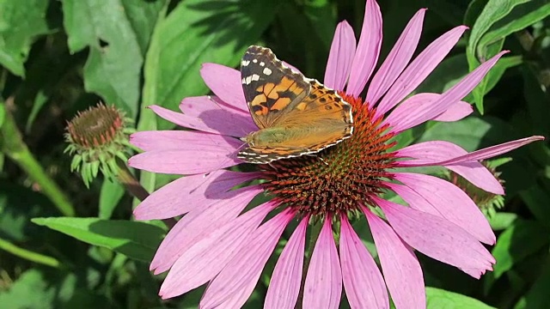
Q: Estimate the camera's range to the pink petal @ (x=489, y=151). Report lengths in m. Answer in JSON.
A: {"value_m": 0.286}
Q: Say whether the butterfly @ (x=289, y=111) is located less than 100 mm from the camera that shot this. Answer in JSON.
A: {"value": false}
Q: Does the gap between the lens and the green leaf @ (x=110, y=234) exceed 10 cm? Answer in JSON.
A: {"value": true}
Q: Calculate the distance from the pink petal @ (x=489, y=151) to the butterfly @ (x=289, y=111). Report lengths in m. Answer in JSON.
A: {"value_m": 0.069}
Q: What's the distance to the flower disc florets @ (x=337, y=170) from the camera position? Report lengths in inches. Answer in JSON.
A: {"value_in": 12.6}
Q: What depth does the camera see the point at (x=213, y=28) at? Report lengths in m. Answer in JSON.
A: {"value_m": 0.412}
